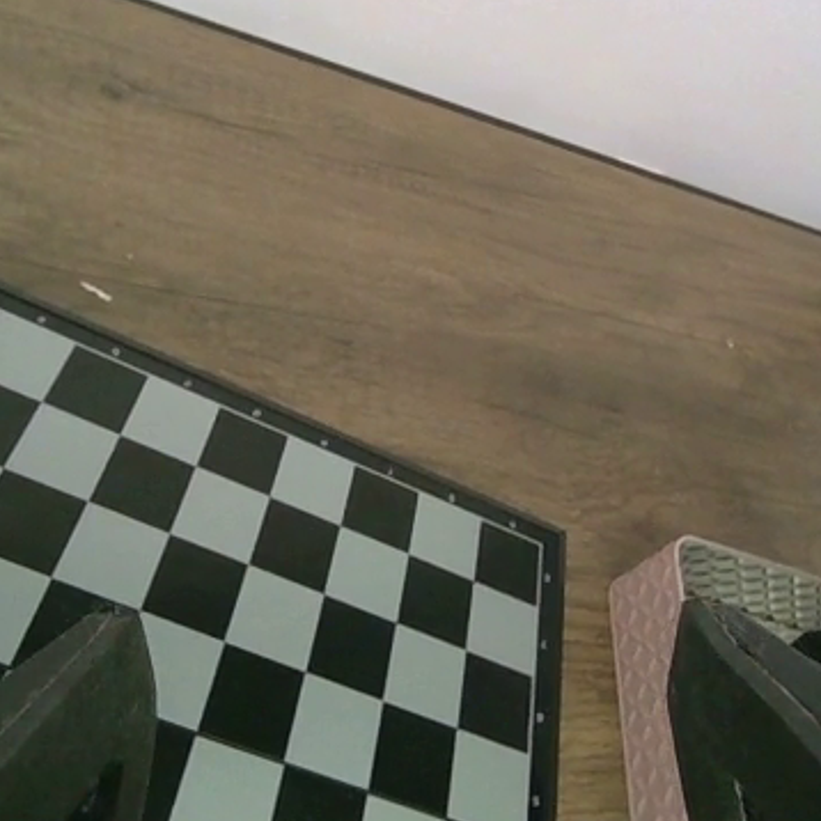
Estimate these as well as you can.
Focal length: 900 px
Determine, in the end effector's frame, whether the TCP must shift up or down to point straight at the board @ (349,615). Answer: down
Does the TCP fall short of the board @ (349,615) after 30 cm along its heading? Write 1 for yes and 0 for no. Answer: 0
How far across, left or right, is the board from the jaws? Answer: 2.3 cm to the left
